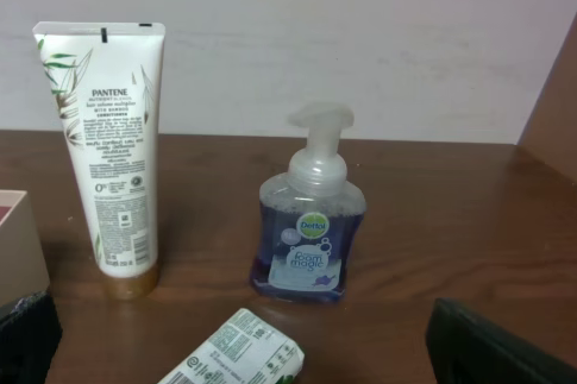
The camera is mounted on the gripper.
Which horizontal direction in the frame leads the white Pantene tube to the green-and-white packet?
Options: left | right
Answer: right
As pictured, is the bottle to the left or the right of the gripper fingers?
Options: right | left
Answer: right
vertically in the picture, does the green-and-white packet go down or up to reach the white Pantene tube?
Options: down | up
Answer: up
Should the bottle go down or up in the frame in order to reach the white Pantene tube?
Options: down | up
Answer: up
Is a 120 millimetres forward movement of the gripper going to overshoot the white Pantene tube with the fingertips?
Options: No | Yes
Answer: No
